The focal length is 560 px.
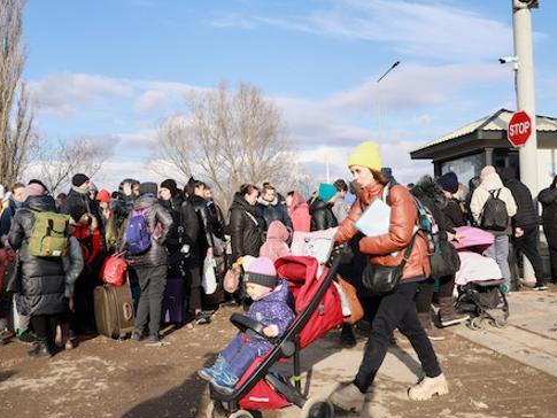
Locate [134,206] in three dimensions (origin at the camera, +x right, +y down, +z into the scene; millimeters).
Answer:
(-1739, -34, 6678)

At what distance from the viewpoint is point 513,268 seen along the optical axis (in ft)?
30.2

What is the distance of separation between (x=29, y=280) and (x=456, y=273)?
4853 millimetres

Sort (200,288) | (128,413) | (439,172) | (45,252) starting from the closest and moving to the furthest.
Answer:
(128,413) → (45,252) → (200,288) → (439,172)

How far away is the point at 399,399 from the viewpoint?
4483 mm

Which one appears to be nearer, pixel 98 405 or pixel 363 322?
pixel 98 405

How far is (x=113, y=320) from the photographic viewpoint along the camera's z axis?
6.71 m

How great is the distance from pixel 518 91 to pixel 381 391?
23.9ft

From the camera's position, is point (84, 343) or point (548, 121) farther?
point (548, 121)

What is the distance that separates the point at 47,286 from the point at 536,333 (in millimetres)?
5422

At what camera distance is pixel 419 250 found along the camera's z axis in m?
4.44

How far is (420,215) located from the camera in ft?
16.2

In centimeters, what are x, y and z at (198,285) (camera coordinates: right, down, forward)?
(-119, 113, 819)

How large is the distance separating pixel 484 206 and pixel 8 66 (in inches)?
669

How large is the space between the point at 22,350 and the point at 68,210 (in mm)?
1870

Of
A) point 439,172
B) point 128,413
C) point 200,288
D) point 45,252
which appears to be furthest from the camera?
point 439,172

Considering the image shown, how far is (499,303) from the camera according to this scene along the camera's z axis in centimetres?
679

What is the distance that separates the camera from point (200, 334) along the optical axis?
7.08 metres

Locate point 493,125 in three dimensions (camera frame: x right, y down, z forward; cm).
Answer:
(598, -232, 1606)

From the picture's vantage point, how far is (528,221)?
29.7 ft

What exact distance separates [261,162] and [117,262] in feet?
111

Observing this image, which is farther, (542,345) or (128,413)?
(542,345)

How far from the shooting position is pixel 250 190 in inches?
330
